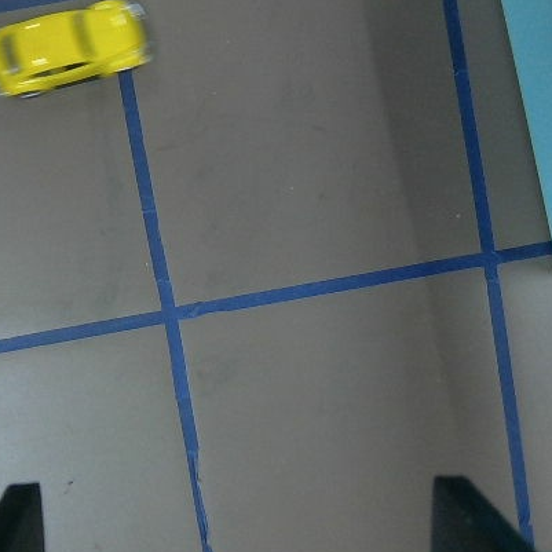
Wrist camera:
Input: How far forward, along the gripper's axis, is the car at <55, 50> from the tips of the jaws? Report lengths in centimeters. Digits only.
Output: 28.6
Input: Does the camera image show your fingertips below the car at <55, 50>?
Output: yep
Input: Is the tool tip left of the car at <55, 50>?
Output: nope
